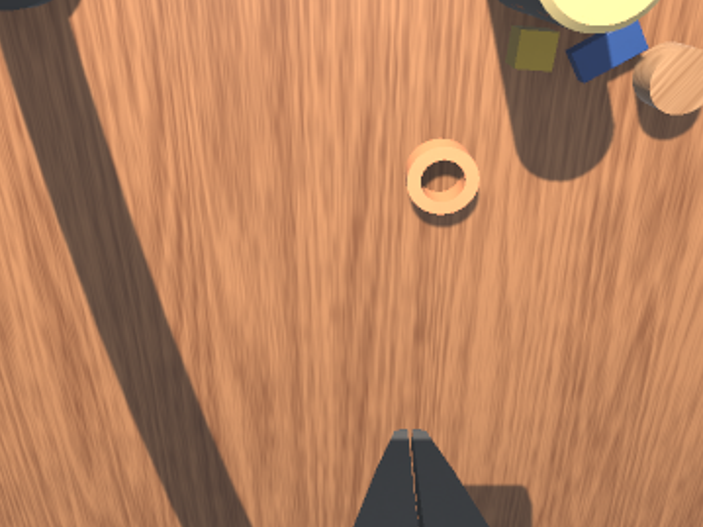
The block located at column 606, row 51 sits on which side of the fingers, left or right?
Right

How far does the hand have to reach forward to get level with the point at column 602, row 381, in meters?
0.309 meters

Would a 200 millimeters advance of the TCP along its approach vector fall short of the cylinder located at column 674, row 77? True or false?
True

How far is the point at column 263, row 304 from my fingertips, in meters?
0.348 meters

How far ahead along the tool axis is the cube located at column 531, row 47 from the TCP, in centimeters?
26.8 centimeters

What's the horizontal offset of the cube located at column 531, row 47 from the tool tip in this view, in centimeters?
Right 9.6 centimeters

